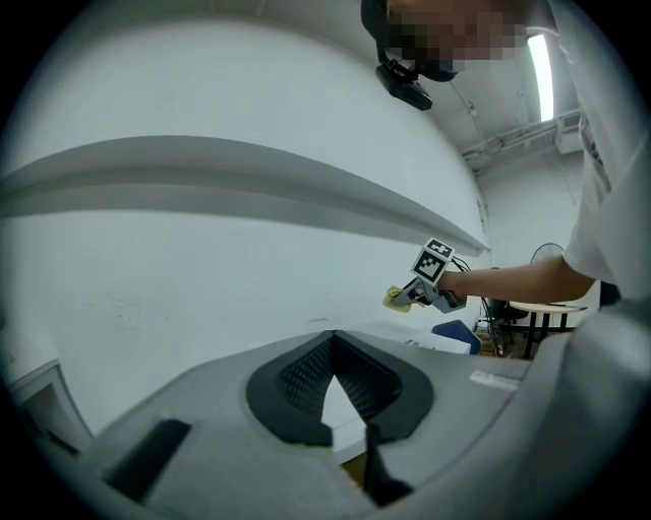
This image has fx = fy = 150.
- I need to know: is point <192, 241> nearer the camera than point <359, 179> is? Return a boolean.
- true
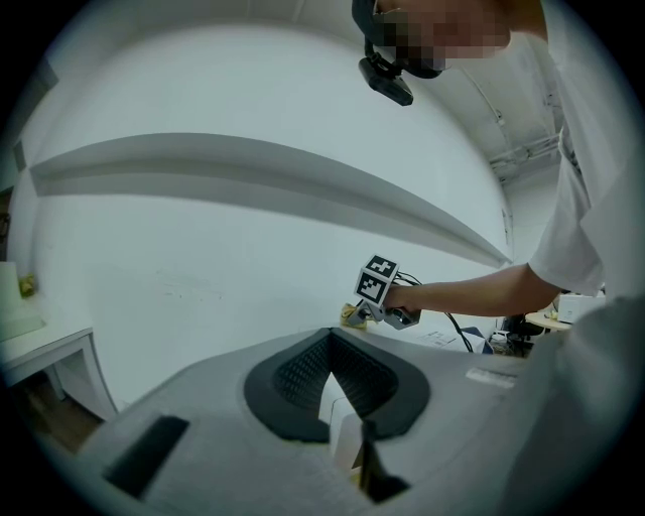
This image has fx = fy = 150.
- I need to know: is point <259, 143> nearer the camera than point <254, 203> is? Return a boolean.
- true
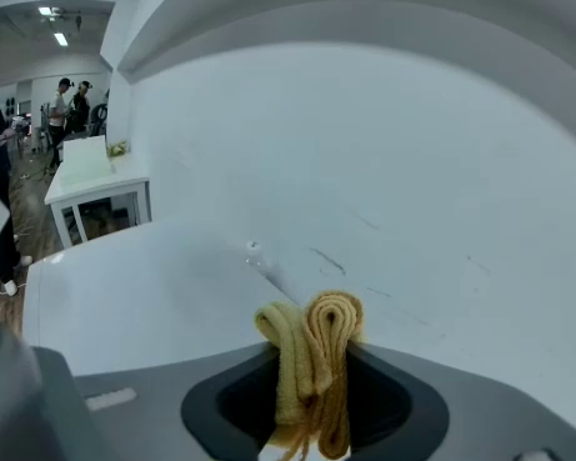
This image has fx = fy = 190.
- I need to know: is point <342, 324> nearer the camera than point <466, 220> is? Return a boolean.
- true
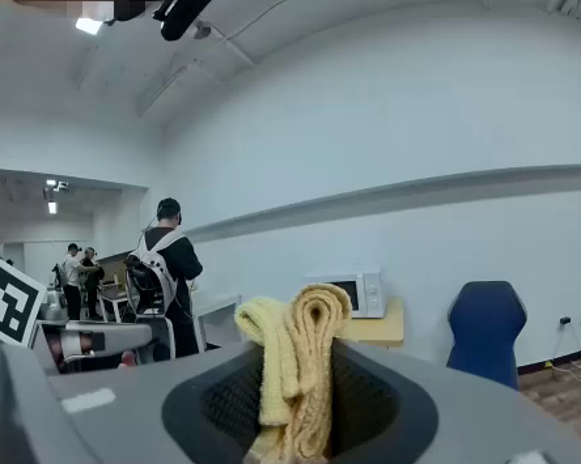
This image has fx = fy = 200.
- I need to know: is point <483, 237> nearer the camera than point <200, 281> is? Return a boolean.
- true
